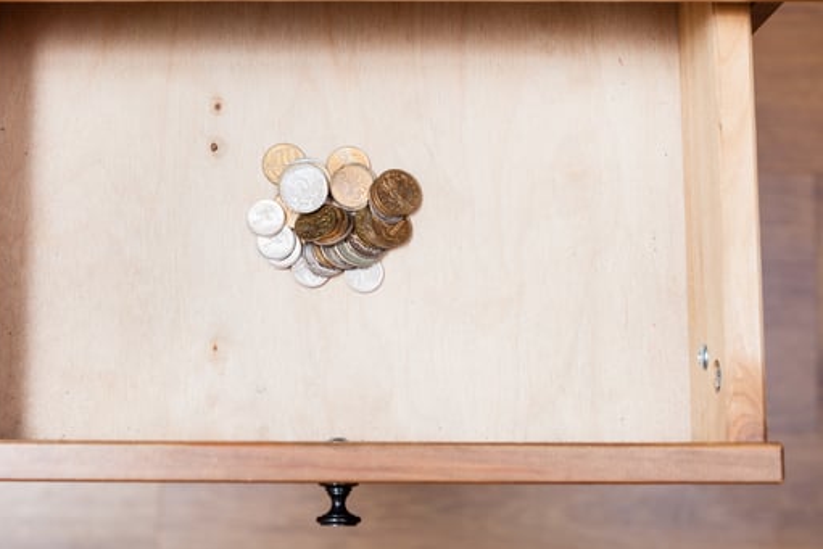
depth of the pile of coins
In cm, please.
Answer: 86.8
distance camera the spot at pixel (x=638, y=222)
In cm, please.
Answer: 86.5
How far away does the open drawer at pixel (x=408, y=371) sit from the point where this was shot, in cm?
Answer: 86.3
How far into the scene is the spot at pixel (x=570, y=338), counting from the camera, in cm?
Answer: 85.9
So is the spot at pixel (x=633, y=142) further from the camera than 200 centimetres, would you say? (yes/no)
Answer: No.
Q: distance between the spot at pixel (x=570, y=338) and the pile of coins at pixel (x=332, y=216), in cm?
Answer: 12.7
How far into the scene is the spot at pixel (x=195, y=41), counting from the camera, in cm?
Answer: 88.2
